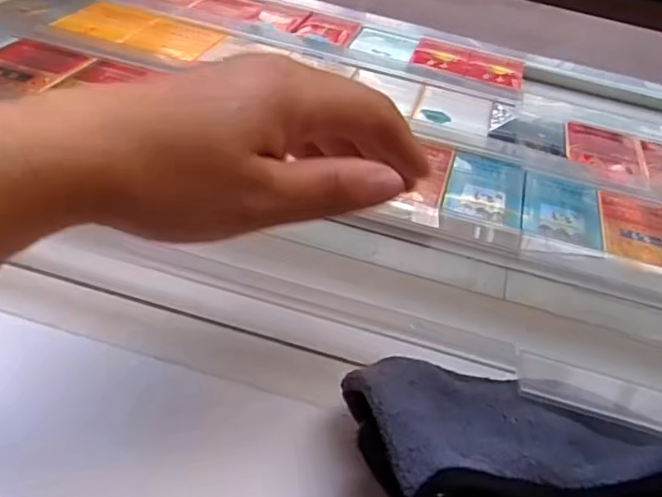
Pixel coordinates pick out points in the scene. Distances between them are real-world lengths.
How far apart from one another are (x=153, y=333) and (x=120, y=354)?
0.057ft

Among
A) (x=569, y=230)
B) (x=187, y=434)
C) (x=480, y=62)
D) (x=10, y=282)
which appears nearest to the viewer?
(x=187, y=434)

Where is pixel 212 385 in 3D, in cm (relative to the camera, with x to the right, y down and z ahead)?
(-5.4, 6.3, 29.5)

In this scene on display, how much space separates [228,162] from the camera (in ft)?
0.601

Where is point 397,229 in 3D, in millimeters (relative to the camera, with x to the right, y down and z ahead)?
(46, -13, 392)

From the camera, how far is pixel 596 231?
396 millimetres

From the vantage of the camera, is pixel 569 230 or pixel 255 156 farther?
pixel 569 230

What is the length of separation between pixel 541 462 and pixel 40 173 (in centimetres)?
19.7

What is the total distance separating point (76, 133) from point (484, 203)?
29.1 cm

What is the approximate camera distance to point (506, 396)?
0.256m

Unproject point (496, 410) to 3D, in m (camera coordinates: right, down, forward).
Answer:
(0.070, 0.068, 0.248)

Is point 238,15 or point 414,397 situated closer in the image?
point 414,397

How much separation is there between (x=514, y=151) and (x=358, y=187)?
0.983 feet

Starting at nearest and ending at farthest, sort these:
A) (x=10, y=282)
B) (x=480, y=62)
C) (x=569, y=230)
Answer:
(x=10, y=282)
(x=569, y=230)
(x=480, y=62)

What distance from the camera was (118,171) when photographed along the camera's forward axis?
177 millimetres

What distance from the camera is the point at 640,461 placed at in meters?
0.237

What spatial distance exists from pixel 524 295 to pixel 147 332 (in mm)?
213

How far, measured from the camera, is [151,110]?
0.595 feet

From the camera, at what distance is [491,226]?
391mm

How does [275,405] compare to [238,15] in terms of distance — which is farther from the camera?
[238,15]

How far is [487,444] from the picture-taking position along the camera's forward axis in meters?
0.226

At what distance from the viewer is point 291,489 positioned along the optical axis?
25.9 cm

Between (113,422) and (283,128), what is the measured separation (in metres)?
0.164
